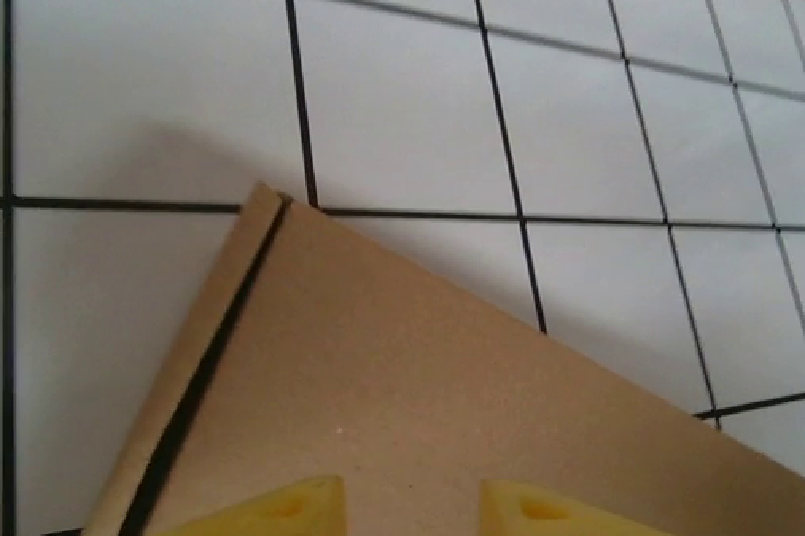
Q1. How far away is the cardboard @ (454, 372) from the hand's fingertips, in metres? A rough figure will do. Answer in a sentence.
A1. The cardboard @ (454, 372) is located 0.13 metres from the end effector's fingertips.

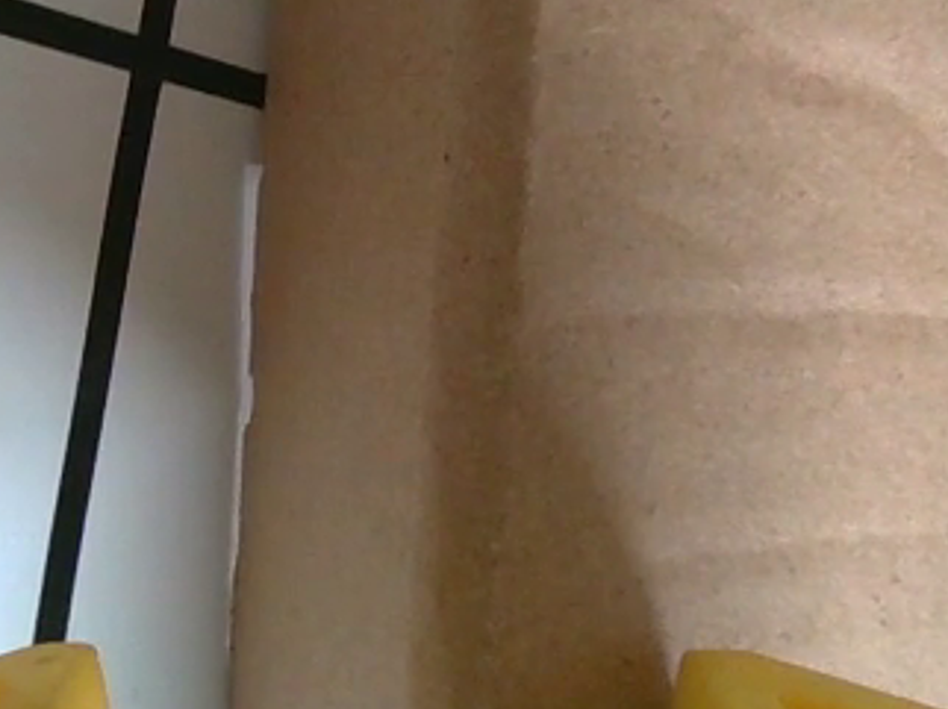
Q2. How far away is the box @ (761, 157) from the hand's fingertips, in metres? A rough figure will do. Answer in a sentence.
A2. The box @ (761, 157) is located 0.06 metres from the end effector's fingertips.

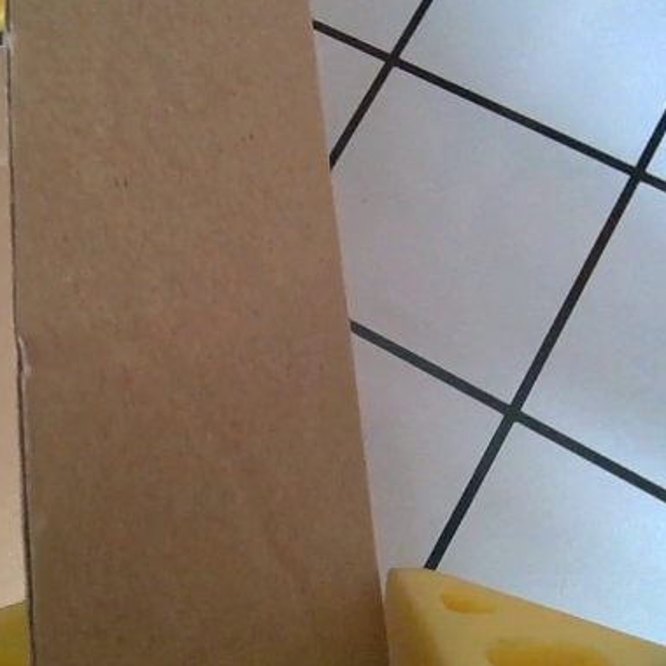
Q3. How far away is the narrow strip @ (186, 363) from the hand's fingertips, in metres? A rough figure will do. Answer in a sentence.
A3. The narrow strip @ (186, 363) is located 0.04 metres from the end effector's fingertips.

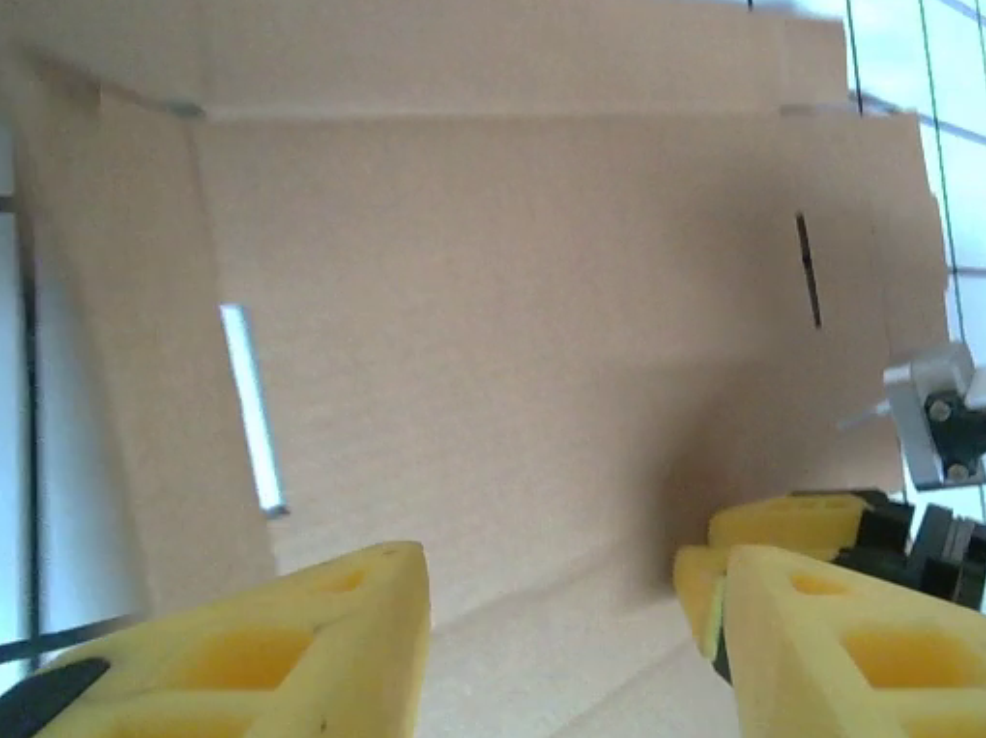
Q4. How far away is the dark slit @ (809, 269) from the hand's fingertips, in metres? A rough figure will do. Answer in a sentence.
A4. The dark slit @ (809, 269) is located 0.32 metres from the end effector's fingertips.

